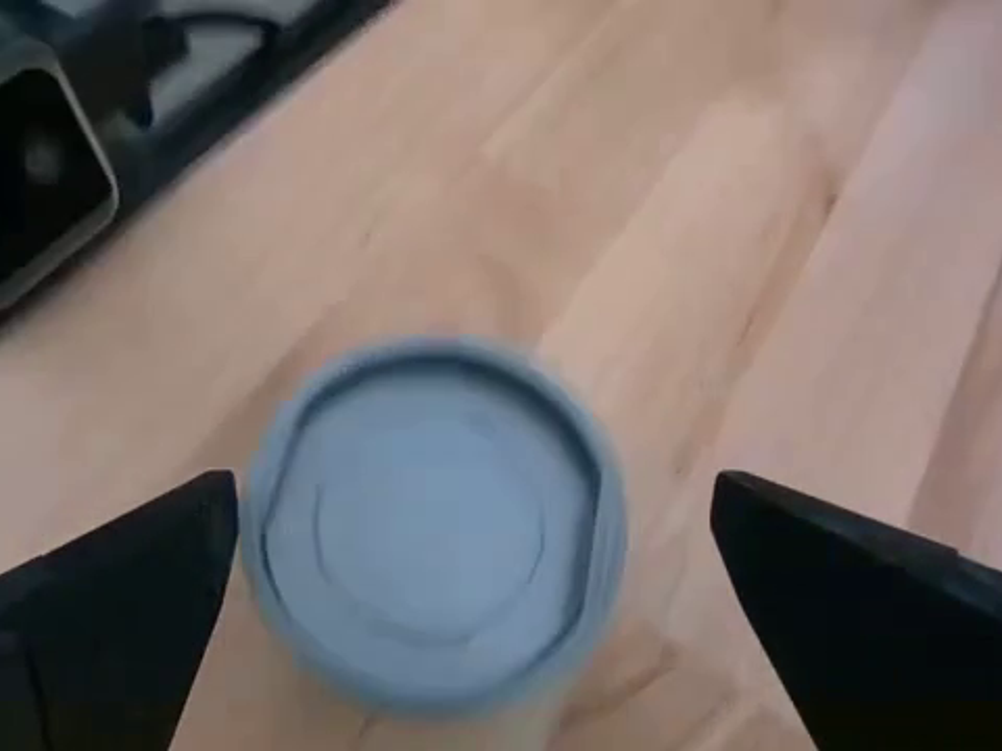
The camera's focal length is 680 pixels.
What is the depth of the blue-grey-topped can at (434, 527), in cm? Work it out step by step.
Actual span ≈ 6.0 cm
Opposite edges: (434, 341), (434, 712)
Span in pixels = 712 − 341 = 371 px
Distance = focal length × actual span / span in pixels = 680 × 6.0 / 371 = 11.0 cm
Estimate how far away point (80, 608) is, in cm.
6.6
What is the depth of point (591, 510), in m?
0.115
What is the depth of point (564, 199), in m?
0.185
